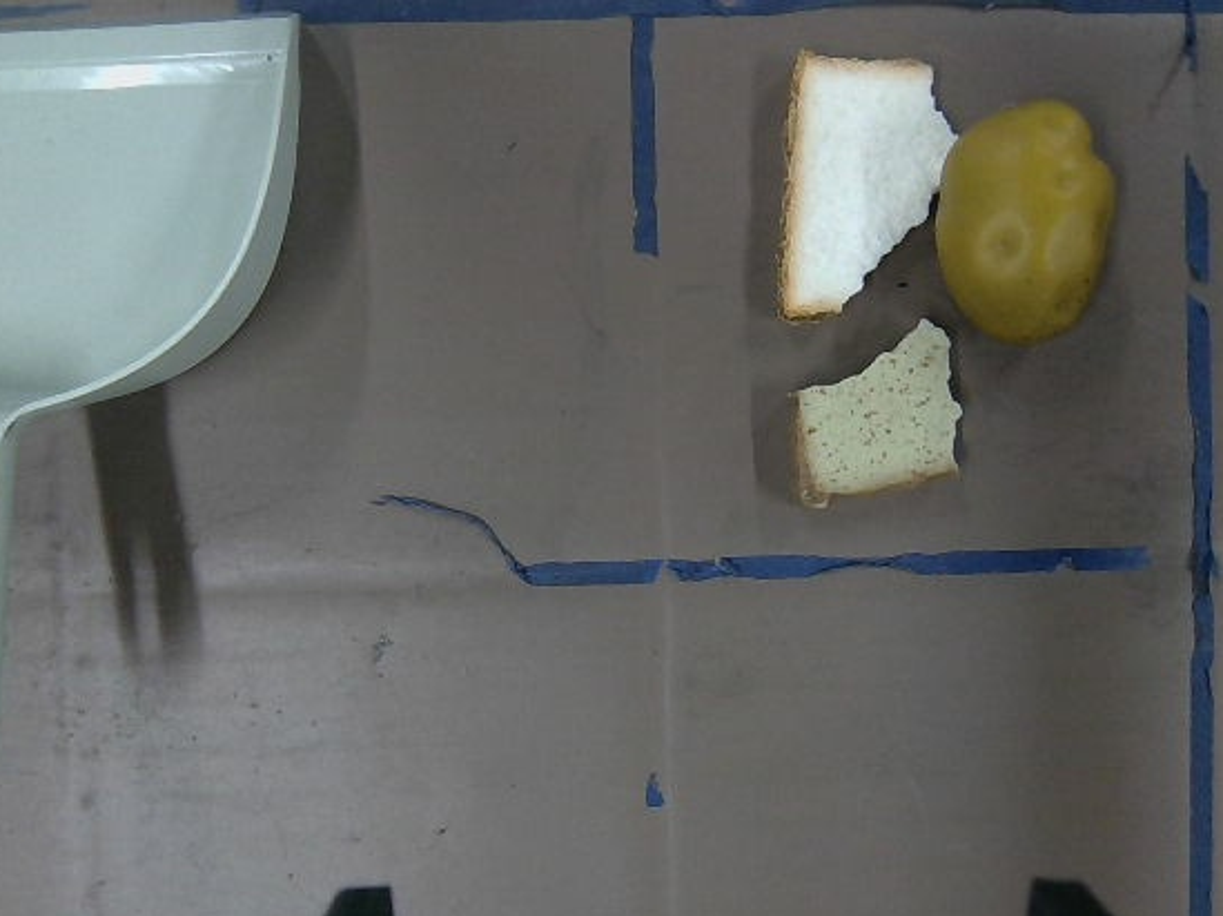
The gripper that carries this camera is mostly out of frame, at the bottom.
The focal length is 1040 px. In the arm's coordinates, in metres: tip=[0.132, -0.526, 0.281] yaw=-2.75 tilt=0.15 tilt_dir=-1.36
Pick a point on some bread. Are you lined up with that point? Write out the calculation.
Bread: pixel (872, 139)
Spot straight below the gripper: (644, 692)
Gap right in the picture: about 0.096 m
Gap up in the picture: about 0.227 m
Picture right, in the arm's axes = (cos(yaw), sin(yaw)) = (cos(-2.75), sin(-2.75)) = (-0.924, -0.382)
Picture up, in the arm's axes = (-sin(yaw), cos(yaw)) = (0.382, -0.924)
Move = gap right * picture right + gap up * picture up = 0.096 * (-0.924, -0.382) + 0.227 * (0.382, -0.924) = (-0.002, -0.246) m
New position = tip + move = (0.132, -0.526) + (-0.002, -0.246) = (0.130, -0.772) m
Distance to move = sqrt((-0.002)^2 + (-0.246)^2) = 0.246 m
Lined up (within 0.02 m)? 0.246 >= 0.02, so no
